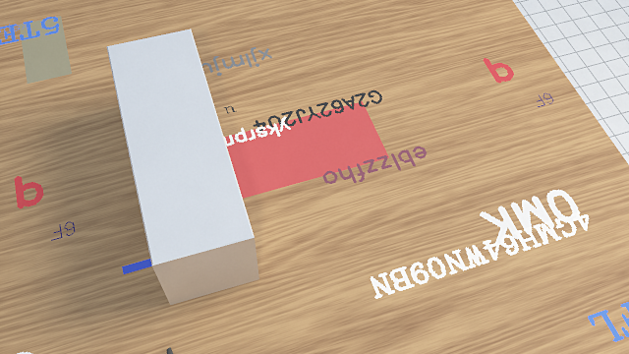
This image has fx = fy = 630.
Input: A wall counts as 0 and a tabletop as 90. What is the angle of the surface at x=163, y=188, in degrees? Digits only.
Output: 90
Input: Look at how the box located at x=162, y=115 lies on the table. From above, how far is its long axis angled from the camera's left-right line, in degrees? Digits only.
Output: 72
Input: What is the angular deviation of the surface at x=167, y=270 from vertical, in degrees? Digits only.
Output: 0
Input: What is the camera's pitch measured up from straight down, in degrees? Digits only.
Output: 32
